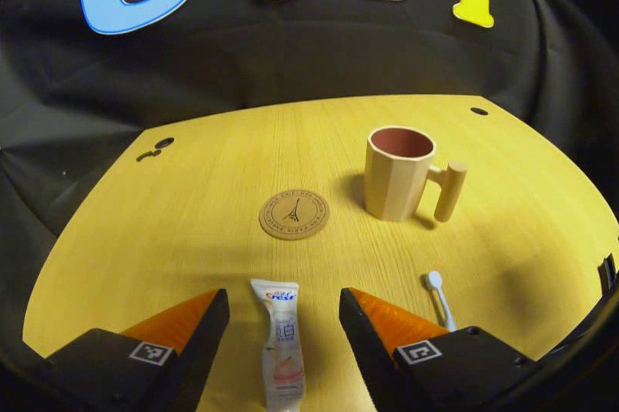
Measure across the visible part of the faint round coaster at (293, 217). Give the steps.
Actual span ≈ 8.9 cm
Edge pixels: (259, 219), (328, 209)
Apparent span = √((328 − 259)² + (219 − 209)²) = 70 px
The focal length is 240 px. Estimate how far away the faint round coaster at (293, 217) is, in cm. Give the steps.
Distance from the camera = focal length × actual span ÷ apparent span = 240 × 8.9 ÷ 70 = 30.5 cm
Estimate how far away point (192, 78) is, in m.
0.515
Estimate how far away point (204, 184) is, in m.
0.387
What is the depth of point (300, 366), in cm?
15.1
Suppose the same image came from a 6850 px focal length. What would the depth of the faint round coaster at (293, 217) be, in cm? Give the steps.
Distance from the camera = focal length × actual span ÷ apparent span = 6850 × 8.9 ÷ 70 = 870.9 cm
